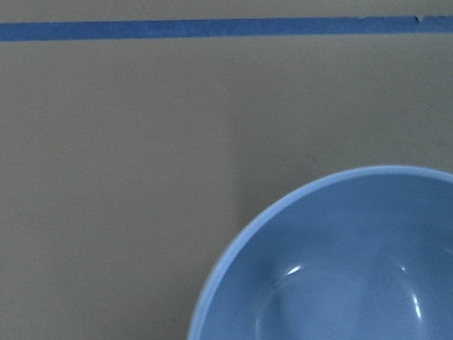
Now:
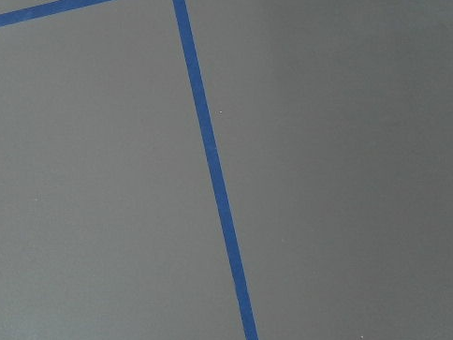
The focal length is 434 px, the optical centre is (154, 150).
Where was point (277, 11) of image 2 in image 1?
[61, 113]
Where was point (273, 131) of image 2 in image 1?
[17, 303]
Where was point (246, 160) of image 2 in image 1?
out of view
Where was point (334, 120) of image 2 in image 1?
[118, 301]
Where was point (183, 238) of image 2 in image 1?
out of view
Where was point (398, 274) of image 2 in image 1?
out of view
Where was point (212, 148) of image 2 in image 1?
out of view
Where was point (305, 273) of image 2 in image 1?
out of view
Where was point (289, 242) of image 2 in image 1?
out of view
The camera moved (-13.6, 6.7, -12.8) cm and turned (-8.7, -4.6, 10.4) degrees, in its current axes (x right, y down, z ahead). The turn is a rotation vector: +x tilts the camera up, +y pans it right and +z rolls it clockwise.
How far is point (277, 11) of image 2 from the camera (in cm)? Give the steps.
In image 1: (61, 113)
Lens distortion: small
Corrected for the turn = (61, 113) rotated by (8.7, 4.6, -10.4) degrees = (84, 61)
Parallax in x = 84 − 277 = -193 px
Pixels from centre = 84 − 154 = -70 px
Depth = (focal length × move right − pixels from centre × move ahead) / parallax = (434 × (-13.6) − (-70) × (-12.8)) / (-193) = (-5902.4 − 896) / (-193) = -6798.4 / (-193) = 35.2 cm
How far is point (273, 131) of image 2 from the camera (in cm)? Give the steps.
In image 1: (17, 303)
Lens distortion: small
Corrected for the turn = (17, 303) rotated by (8.7, 4.6, -10.4) degrees = (81, 248)
Parallax in x = 81 − 273 = -192 px
Pixels from centre = 81 − 154 = -73 px
Depth = (focal length × move right − pixels from centre × move ahead) / parallax = (434 × (-13.6) − (-73) × (-12.8)) / (-192) = (-5902.4 − 934.4) / (-192) = -6836.8 / (-192) = 35.6 cm
